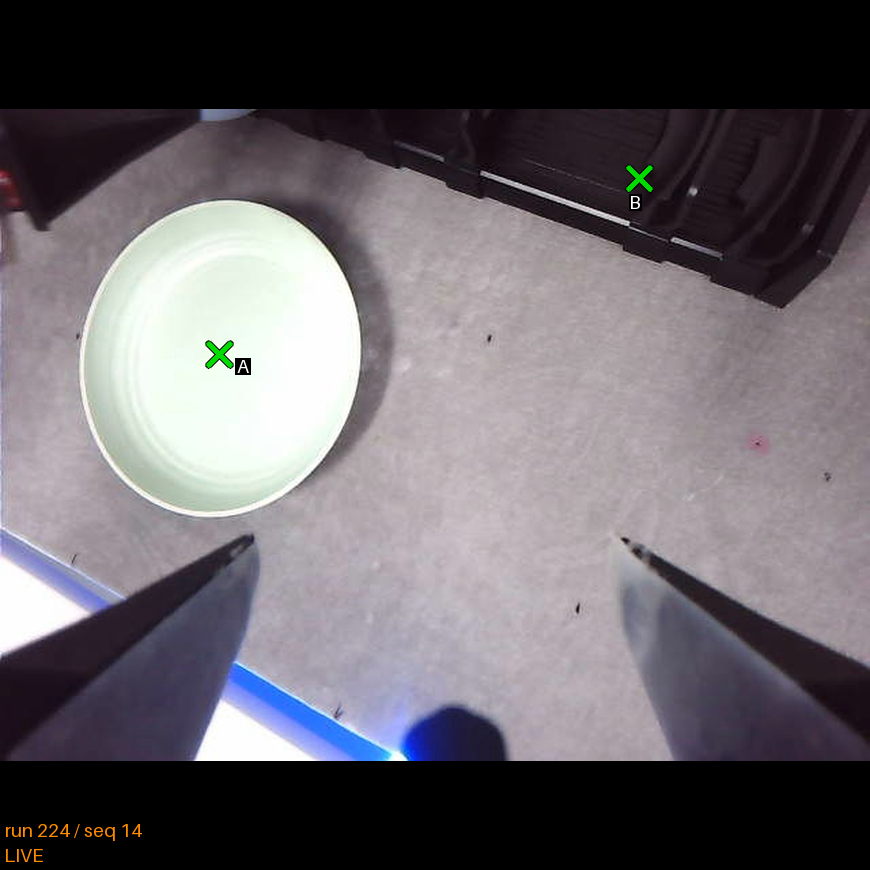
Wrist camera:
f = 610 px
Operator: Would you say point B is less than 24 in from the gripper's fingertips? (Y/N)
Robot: Y.
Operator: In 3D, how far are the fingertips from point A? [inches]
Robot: 13.0 in.
